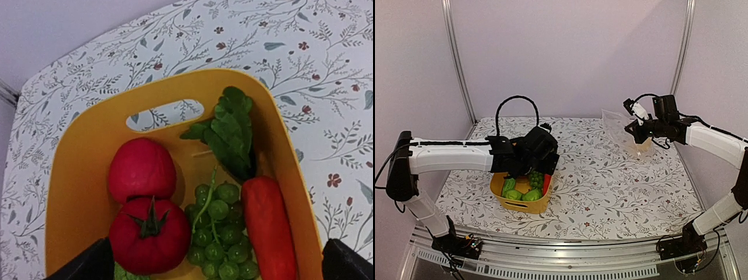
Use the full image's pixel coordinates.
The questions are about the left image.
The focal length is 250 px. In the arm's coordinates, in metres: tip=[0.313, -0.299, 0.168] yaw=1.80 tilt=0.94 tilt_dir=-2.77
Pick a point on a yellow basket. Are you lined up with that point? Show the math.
Yellow basket: at (74, 170)
Where the gripper would land if it went straight down: (247, 252)
Gap right in the image ≈ -0.162 m
Gap up in the image ≈ 0.070 m
Image right, in the arm's axes = (cos(yaw), sin(yaw)) = (cos(1.80), sin(1.80)) = (-0.227, 0.974)
Image up, in the arm's axes = (-sin(yaw), cos(yaw)) = (-0.974, -0.227)
Move = gap right × image right + gap up × image up = -0.162 × (-0.227, 0.974) + 0.070 × (-0.974, -0.227) = (-0.031, -0.174) m
Target = tip + move = (0.313, -0.299) + (-0.031, -0.174) = (0.282, -0.473) m
Distance to move = √((-0.031)² + (-0.174)²) = 0.177 m
Lined up (within 0.02 m)? 0.177 ≥ 0.02, so no
